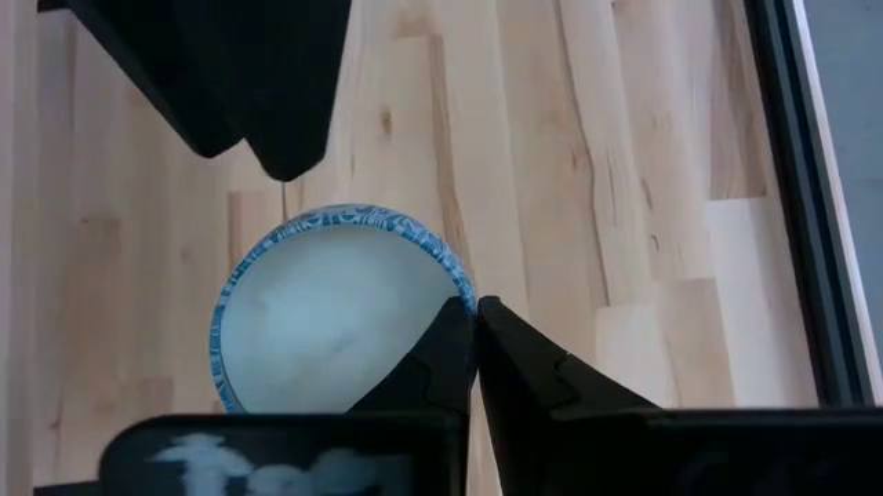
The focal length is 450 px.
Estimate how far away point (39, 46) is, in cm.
37.5
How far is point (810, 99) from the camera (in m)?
0.309
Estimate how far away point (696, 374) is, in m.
0.305
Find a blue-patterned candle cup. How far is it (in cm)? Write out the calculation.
Position in the image: (338, 290)
Opposite edges: (218, 390), (429, 229)
Size in the image = √((429 − 218)² + (390 − 229)²) = 265 px
Actual size ≈ 5.8 cm
Depth = focal length × actual size / size in the image = 450 × 5.8 / 265 = 9.8 cm
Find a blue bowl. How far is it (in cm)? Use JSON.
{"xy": [369, 215], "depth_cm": 10.5}
